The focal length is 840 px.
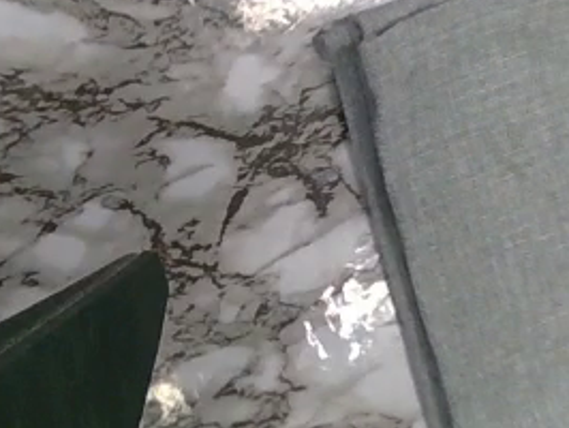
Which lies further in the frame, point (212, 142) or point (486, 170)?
point (486, 170)

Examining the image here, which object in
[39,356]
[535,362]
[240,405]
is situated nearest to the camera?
[39,356]

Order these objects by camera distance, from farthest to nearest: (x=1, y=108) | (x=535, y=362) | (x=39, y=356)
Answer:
(x=535, y=362)
(x=1, y=108)
(x=39, y=356)

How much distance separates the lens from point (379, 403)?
23.0cm

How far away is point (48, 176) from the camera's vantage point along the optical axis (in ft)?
0.66

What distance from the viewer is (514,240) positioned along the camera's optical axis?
235mm

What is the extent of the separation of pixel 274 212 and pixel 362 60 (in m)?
0.04

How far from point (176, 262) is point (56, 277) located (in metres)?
0.03

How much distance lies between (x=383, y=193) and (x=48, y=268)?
8.4 centimetres

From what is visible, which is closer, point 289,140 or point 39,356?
point 39,356

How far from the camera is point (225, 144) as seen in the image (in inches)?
8.23

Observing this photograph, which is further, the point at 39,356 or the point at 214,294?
the point at 214,294

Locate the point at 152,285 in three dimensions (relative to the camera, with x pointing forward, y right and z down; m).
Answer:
(0.154, -0.023, 0.013)

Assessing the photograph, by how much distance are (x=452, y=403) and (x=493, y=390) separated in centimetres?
1.3

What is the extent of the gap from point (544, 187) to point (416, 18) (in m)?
0.06

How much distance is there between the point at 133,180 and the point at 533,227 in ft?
0.37

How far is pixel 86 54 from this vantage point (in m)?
0.20

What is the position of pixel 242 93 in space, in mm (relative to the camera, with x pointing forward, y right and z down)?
(208, -10, -30)

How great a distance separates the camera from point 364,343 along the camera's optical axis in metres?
0.23

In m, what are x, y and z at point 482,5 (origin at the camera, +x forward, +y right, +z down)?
(0.222, 0.054, -0.057)

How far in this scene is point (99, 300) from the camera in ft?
0.42

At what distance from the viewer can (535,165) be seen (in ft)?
0.77

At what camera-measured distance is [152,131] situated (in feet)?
0.67
